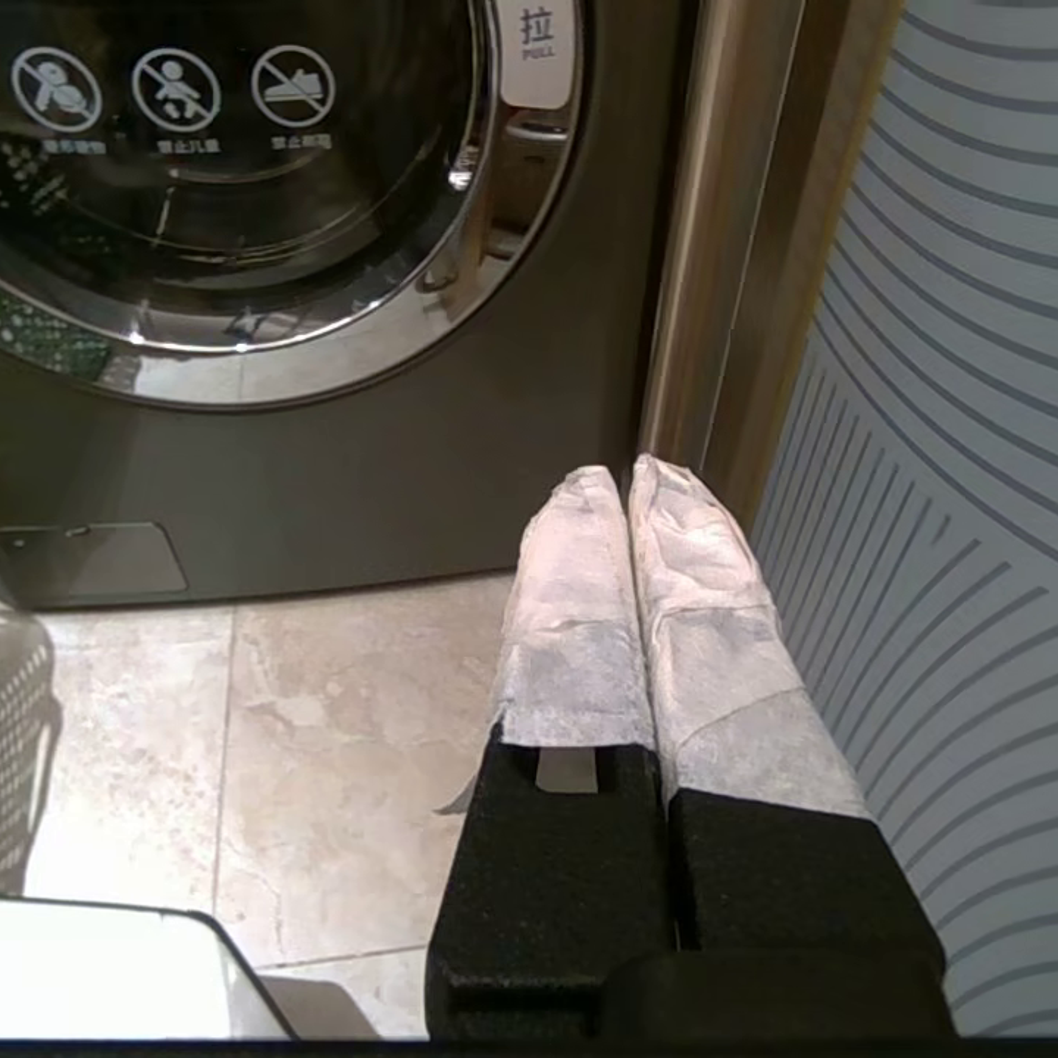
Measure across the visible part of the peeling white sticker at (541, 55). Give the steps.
Physical size ≈ 4.9 cm
Edge pixels: (501, 55), (575, 55)
Apparent size = 575 - 501 = 74 px
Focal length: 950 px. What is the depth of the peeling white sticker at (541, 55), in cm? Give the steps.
Distance = focal length * physical size / apparent size = 950 * 4.9 / 74 = 62.9 cm
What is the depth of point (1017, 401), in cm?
24.2
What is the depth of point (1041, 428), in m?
0.235
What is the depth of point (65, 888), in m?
0.838
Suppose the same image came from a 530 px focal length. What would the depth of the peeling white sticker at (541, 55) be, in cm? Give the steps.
Distance = focal length * physical size / apparent size = 530 * 4.9 / 74 = 35.1 cm
